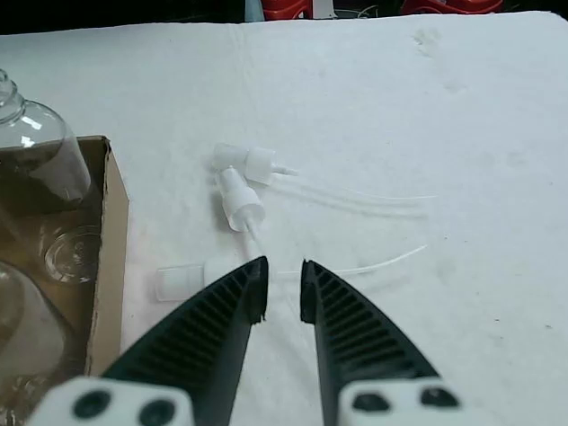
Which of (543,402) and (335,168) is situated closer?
(543,402)

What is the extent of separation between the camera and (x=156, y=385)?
0.081m

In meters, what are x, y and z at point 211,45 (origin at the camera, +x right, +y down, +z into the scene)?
(-0.067, -0.156, 0.380)

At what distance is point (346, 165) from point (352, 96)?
0.085 m

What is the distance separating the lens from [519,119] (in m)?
0.337

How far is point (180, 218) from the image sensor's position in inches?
9.91

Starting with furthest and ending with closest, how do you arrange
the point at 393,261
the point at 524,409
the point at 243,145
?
the point at 243,145 → the point at 393,261 → the point at 524,409

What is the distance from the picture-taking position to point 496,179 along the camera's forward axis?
0.951ft

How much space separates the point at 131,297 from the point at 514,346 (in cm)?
20.3

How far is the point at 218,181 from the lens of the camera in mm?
267

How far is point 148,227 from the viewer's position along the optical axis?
246 mm

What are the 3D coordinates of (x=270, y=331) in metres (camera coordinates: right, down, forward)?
(-0.007, 0.061, 0.209)

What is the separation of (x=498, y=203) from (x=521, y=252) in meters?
0.040

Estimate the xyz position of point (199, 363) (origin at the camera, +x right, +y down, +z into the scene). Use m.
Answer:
(-0.018, 0.033, 0.088)

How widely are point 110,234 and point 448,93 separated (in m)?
0.299

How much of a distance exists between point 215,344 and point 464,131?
294 mm

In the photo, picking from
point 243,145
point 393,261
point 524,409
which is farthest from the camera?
point 243,145

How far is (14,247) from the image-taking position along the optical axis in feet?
0.755

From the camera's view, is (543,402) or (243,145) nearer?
(543,402)

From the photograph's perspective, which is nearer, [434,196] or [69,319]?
[69,319]

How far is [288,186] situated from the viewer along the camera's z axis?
273mm

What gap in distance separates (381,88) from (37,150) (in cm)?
27.8

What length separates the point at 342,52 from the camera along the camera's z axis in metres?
0.385
